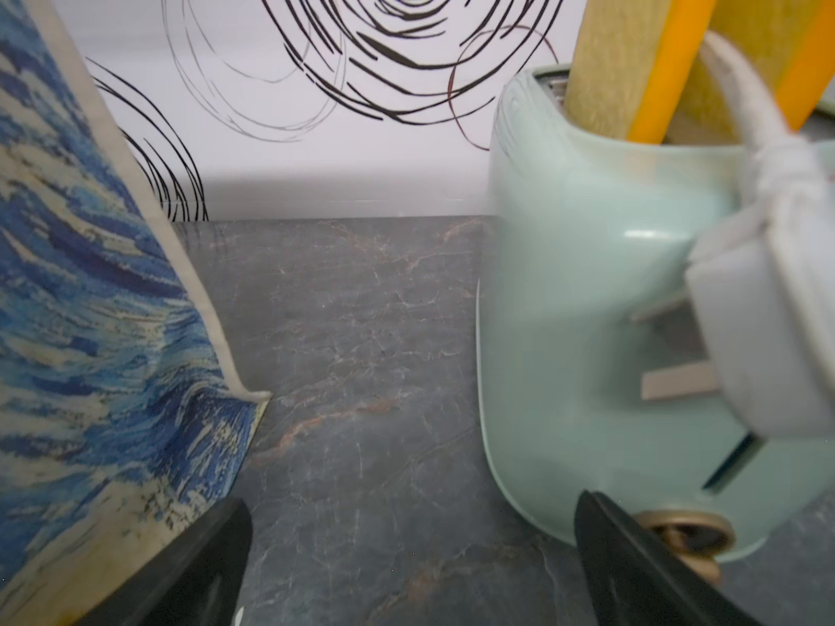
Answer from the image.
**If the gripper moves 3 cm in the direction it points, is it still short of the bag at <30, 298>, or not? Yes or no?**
yes

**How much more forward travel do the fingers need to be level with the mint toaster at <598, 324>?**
2.3 cm

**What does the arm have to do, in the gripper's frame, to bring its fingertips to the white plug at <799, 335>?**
right: 5.5 cm, up: 6.2 cm, back: 1.9 cm

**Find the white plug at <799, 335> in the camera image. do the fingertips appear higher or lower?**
lower

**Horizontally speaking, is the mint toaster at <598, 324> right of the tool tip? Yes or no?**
yes

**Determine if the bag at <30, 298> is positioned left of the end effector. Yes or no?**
yes

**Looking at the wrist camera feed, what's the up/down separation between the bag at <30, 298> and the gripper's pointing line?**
up: 3.9 cm

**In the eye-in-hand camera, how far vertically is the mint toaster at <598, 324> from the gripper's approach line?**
up: 4.2 cm

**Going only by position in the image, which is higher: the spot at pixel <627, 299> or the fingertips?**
the spot at pixel <627, 299>

